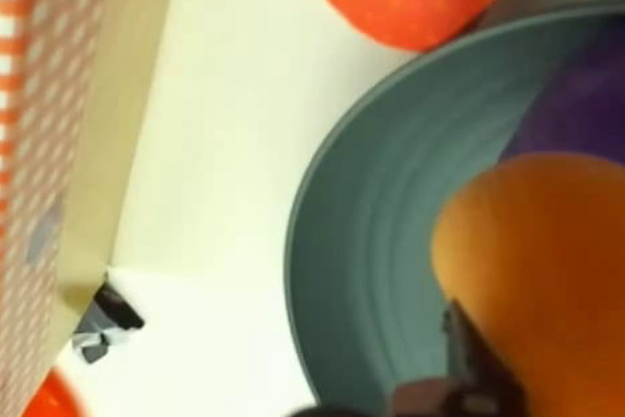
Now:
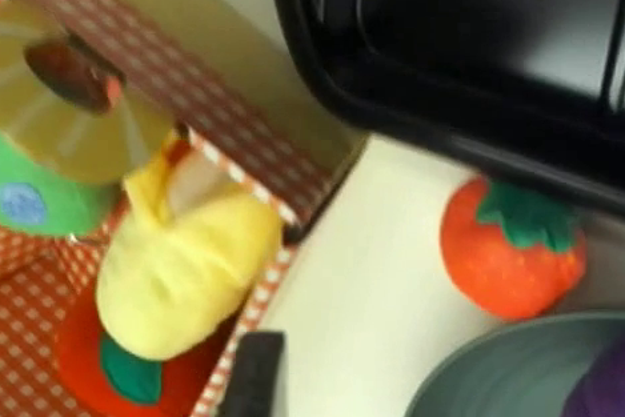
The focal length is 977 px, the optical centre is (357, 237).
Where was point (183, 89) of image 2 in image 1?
out of view
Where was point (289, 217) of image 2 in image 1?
out of view
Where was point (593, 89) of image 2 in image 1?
out of view
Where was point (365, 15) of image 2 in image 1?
out of view
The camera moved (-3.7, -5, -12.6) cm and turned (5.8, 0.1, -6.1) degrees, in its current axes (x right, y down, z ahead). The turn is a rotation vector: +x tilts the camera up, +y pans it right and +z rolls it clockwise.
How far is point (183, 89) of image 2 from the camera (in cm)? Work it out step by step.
Same point in image 1: out of view, so can't triangulate
Depth ≈ 33.3 cm
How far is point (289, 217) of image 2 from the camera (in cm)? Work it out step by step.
Same point in image 1: out of view, so can't triangulate
Depth ≈ 31.1 cm
